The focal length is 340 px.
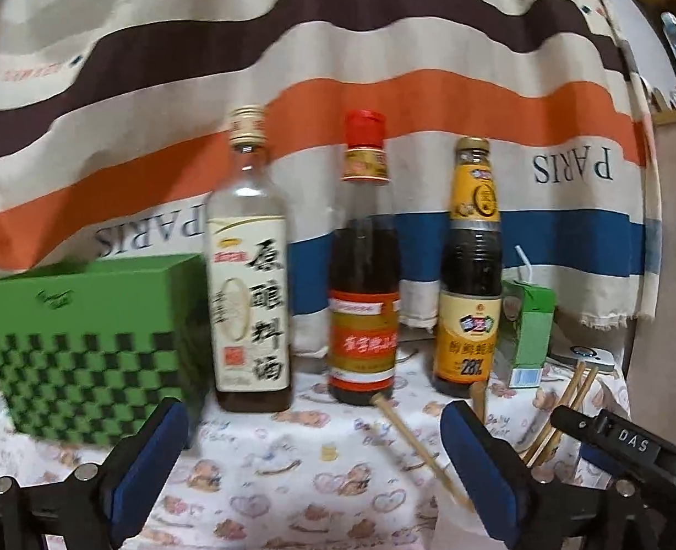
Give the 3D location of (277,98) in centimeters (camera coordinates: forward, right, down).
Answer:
(28.0, -5.2, -16.4)

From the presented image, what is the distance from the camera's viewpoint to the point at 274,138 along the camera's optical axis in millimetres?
281

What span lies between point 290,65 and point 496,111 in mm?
216

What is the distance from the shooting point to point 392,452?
264 mm

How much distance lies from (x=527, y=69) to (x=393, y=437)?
443 millimetres

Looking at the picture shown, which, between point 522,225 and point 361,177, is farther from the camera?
point 522,225

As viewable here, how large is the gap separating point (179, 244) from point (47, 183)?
0.152 m

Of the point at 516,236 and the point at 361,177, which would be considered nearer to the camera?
the point at 361,177

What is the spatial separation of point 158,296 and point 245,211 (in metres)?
0.094

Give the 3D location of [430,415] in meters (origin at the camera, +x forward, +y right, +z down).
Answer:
(0.270, 0.083, 0.121)

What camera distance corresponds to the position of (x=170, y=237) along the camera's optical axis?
315 mm

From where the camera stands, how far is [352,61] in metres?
0.295

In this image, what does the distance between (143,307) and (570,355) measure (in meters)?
0.464

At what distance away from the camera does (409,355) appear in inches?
14.92

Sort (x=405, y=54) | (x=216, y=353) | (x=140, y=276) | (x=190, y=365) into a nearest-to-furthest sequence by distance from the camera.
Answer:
(x=140, y=276) < (x=190, y=365) < (x=216, y=353) < (x=405, y=54)

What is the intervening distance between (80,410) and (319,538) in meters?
0.252

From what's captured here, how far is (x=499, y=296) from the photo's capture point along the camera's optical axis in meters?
0.290

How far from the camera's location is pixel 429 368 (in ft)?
1.217

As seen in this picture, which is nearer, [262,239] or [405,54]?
[262,239]

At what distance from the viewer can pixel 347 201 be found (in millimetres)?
281

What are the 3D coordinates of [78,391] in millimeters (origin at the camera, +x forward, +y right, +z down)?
(177, -183, 78)

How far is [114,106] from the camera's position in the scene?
21.8 cm

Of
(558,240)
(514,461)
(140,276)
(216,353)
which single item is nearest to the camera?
(514,461)
